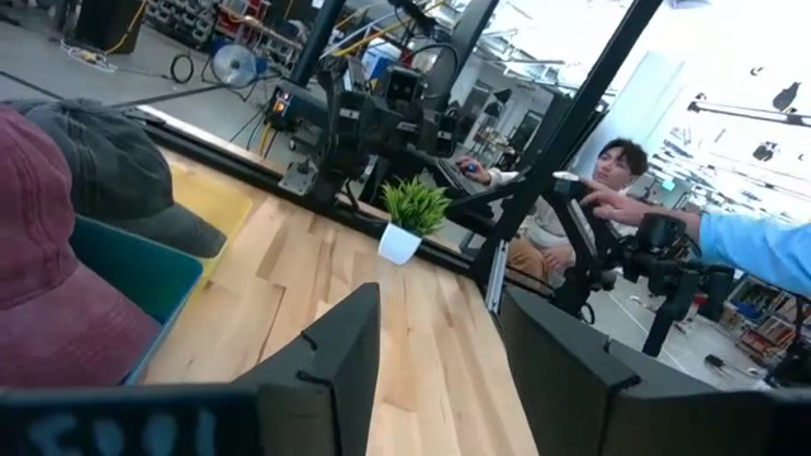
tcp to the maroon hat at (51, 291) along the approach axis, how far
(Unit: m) 0.139
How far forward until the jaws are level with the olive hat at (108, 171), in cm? 27.8
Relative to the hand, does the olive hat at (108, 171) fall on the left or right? left
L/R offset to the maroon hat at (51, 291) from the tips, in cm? left 24.5
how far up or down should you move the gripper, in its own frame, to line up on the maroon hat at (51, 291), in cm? down 7.3
